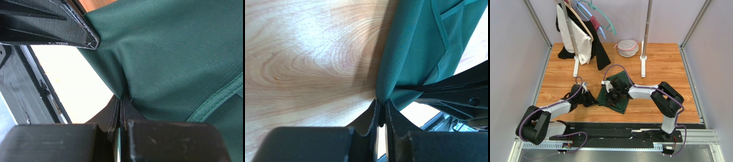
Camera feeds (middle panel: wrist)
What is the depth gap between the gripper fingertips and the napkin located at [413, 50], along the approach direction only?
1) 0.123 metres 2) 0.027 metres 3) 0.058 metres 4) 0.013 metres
3

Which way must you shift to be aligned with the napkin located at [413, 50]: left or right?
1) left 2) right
2

